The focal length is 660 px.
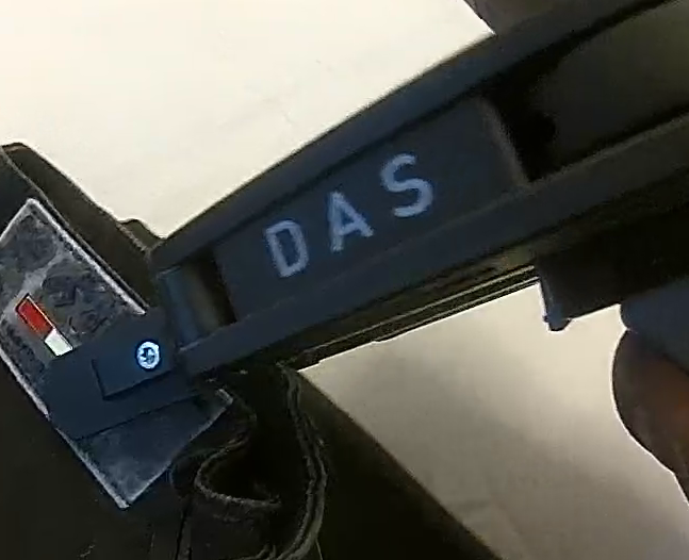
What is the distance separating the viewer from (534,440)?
0.695 feet

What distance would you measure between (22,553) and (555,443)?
16.8cm

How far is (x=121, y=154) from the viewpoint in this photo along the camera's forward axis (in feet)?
0.90

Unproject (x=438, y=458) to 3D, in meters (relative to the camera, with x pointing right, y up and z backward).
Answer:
(0.030, -0.055, -0.202)

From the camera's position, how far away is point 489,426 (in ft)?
0.70

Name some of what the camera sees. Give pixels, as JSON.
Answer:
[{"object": "grey patch label", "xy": [40, 327]}]

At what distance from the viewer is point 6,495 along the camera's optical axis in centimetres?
11.6

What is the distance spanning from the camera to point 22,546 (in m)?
0.11

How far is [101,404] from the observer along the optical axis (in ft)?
0.33

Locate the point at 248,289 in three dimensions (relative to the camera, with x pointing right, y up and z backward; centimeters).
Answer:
(-1.1, -0.1, -7.8)

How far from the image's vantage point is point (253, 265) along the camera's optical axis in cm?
7.8

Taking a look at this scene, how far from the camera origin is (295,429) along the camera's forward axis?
3.90 inches
